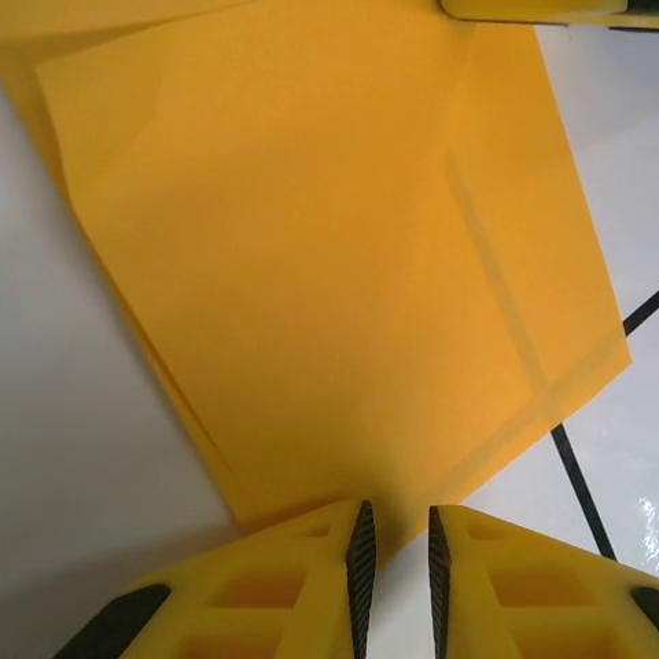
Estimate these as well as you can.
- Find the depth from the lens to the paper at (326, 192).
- Roughly 8.9 centimeters.
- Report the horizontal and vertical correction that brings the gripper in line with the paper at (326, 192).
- 1.2 centimeters to the left; 5.3 centimeters up.
